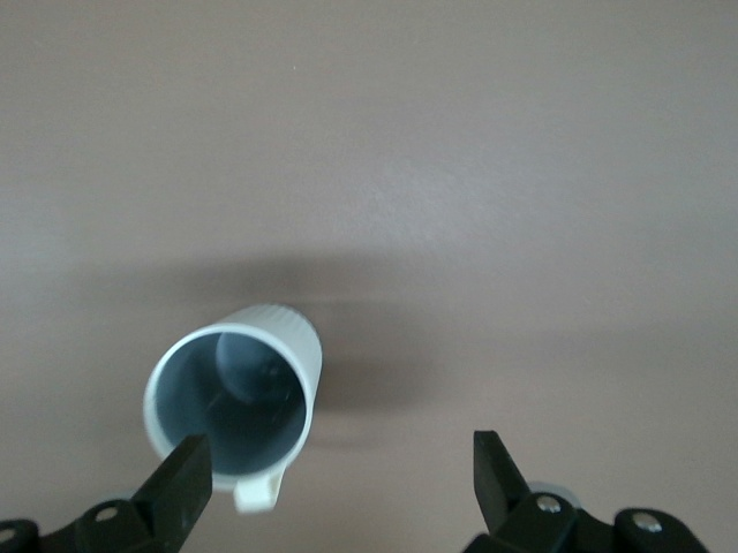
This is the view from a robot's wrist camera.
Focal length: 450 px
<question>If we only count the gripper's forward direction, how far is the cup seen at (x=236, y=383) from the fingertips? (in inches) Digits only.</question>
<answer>5.8</answer>
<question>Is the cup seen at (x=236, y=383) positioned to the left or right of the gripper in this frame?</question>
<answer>left</answer>
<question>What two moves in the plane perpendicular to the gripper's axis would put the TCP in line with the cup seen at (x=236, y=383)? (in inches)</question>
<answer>left 3.3, down 1.2</answer>
